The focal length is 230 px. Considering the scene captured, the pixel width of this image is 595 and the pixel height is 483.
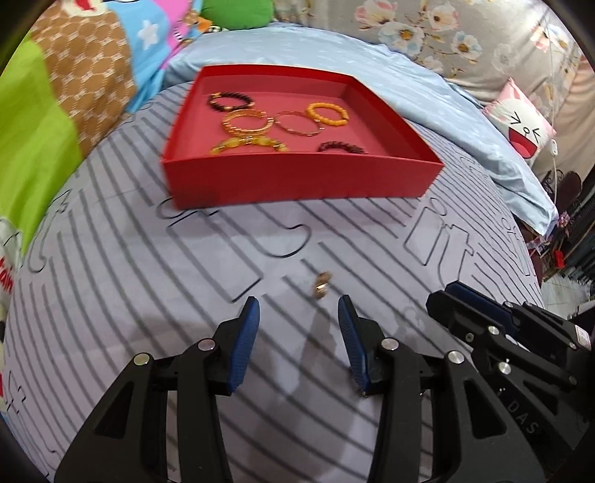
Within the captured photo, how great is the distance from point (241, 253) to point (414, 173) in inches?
6.38

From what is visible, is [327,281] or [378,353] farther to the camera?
[327,281]

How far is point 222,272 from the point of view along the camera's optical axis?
143 mm

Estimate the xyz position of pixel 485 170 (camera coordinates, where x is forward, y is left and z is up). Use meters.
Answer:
(0.359, -0.415, 0.158)

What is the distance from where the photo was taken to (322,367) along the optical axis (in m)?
0.123

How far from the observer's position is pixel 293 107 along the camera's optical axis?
11.01 inches

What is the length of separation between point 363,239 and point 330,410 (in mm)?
128

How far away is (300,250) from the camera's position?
6.36 inches

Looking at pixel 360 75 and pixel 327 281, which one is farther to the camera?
pixel 360 75

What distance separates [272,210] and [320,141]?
119 mm

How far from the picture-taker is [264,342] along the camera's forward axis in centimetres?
12.6

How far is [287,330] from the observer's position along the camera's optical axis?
0.433ft

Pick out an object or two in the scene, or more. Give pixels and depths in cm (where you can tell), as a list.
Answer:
- red tray [298, 186]: 16.9 cm
- gold bangle [247, 125]
- thin bangle [299, 125]
- orange bead bracelet [327, 113]
- dark bead bracelet [231, 102]
- striped sheet [130, 279]: 12.5 cm

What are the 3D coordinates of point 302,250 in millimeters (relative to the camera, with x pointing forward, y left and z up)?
(162, -4, -6)

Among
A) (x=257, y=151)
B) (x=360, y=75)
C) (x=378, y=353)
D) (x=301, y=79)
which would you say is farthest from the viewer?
(x=360, y=75)

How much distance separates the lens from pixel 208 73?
245 millimetres

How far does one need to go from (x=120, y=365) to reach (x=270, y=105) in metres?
0.327

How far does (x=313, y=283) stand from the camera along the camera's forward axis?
0.151 meters
